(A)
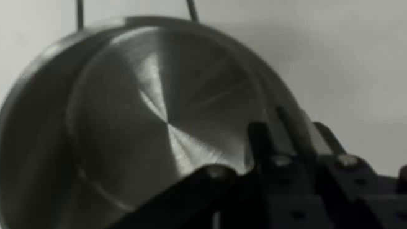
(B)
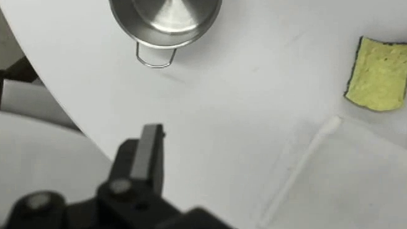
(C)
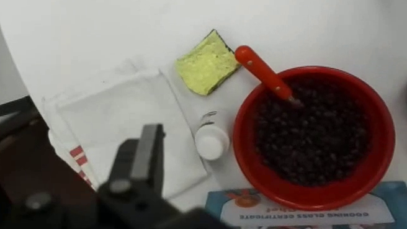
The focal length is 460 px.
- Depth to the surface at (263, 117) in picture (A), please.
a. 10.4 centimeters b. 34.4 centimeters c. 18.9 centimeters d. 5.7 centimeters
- c. 18.9 centimeters
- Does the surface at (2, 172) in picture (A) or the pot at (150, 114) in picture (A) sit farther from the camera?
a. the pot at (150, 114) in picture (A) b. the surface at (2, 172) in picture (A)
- a. the pot at (150, 114) in picture (A)
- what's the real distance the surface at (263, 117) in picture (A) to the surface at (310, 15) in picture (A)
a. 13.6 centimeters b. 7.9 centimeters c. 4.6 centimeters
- c. 4.6 centimeters
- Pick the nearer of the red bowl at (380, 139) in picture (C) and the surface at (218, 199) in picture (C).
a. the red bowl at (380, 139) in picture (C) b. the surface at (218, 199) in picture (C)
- a. the red bowl at (380, 139) in picture (C)
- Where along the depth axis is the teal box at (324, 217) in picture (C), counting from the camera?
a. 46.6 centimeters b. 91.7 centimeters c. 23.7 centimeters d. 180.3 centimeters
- a. 46.6 centimeters
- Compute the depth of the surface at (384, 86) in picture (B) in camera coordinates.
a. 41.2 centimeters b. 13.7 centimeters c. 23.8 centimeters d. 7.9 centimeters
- a. 41.2 centimeters
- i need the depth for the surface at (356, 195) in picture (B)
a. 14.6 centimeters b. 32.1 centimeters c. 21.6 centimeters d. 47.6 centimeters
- d. 47.6 centimeters
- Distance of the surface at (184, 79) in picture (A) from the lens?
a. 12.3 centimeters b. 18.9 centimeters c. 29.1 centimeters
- b. 18.9 centimeters
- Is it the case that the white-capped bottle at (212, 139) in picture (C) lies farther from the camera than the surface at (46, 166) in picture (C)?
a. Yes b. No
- b. No
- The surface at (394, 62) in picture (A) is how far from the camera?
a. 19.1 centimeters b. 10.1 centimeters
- a. 19.1 centimeters
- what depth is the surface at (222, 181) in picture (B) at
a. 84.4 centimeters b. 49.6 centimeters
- b. 49.6 centimeters
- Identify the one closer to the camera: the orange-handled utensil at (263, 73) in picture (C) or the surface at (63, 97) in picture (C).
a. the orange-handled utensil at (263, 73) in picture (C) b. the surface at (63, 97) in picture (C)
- a. the orange-handled utensil at (263, 73) in picture (C)
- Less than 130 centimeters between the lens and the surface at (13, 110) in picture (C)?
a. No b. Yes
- b. Yes
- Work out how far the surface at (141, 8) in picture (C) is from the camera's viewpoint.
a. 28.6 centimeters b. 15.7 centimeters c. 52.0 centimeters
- c. 52.0 centimeters
